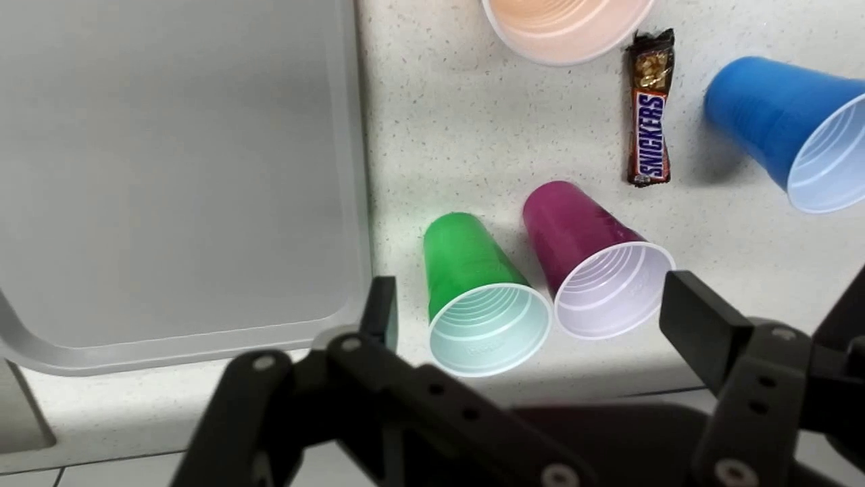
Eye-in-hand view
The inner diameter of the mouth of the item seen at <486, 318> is 8.5cm.
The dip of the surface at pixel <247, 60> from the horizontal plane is 0°.
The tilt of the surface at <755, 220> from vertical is 90°.
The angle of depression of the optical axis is 53°.
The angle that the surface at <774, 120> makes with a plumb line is 9°.
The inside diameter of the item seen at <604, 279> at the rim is 8.7cm.
